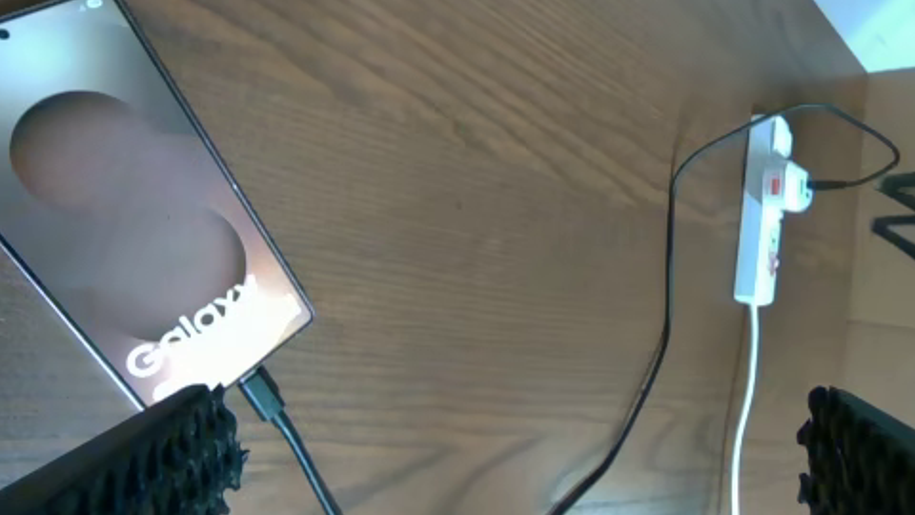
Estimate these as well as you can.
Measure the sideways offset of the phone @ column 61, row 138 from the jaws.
167 millimeters to the left.
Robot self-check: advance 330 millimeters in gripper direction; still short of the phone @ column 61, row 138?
No.
